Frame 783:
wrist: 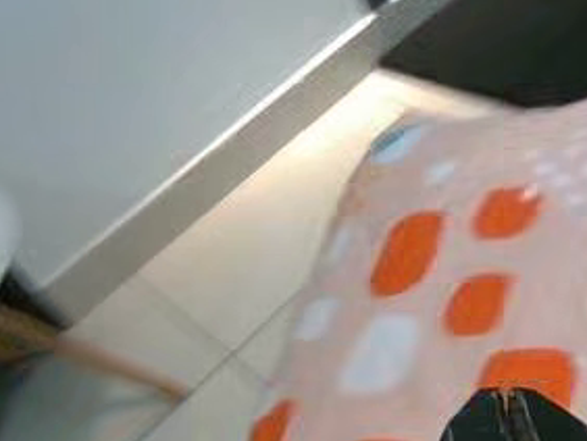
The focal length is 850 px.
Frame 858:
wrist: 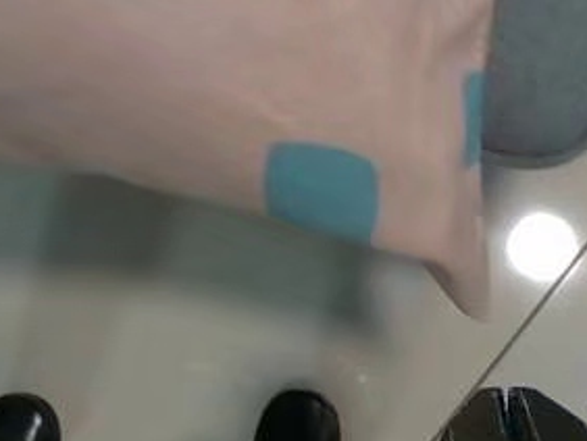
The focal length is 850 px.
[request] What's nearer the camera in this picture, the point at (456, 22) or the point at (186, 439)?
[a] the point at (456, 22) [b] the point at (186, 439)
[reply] a
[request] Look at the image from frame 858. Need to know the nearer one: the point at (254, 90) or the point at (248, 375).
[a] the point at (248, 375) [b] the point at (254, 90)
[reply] b
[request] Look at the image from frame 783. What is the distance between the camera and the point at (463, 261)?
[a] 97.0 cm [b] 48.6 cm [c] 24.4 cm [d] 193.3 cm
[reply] b
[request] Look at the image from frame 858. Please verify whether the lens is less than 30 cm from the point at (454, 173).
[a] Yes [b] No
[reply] a
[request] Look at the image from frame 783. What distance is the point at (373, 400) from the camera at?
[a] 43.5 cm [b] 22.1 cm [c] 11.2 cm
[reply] a
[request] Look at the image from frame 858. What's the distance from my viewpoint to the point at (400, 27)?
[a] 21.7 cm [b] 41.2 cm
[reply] a
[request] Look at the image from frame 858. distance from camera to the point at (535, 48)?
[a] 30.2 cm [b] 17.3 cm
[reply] a
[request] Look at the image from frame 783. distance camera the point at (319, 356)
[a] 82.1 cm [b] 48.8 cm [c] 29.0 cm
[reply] b
